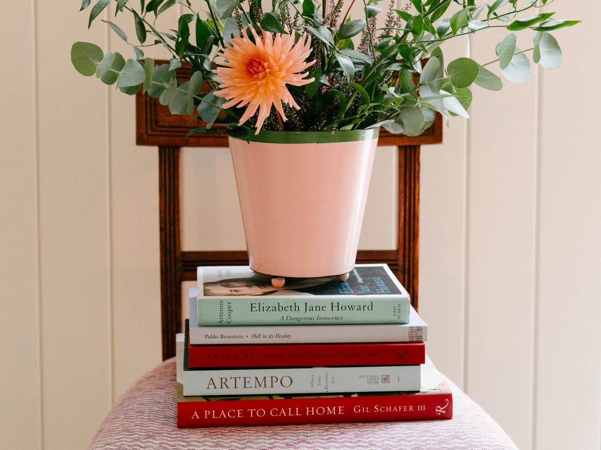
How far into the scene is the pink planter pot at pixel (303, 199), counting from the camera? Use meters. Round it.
approx. 0.94 m
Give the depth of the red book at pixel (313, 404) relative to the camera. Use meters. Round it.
approx. 0.92 m
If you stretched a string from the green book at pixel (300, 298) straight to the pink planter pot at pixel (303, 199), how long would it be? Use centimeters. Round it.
approx. 10 cm
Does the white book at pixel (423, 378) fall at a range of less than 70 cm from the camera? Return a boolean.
false
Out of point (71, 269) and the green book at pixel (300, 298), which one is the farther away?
point (71, 269)
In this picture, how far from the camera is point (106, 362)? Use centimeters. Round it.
approx. 132 cm
